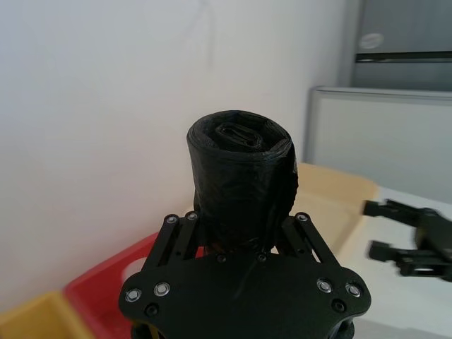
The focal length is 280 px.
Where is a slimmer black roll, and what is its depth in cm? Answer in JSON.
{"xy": [229, 193], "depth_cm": 12.5}
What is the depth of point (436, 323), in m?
0.383
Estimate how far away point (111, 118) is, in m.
0.383
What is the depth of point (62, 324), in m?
0.316
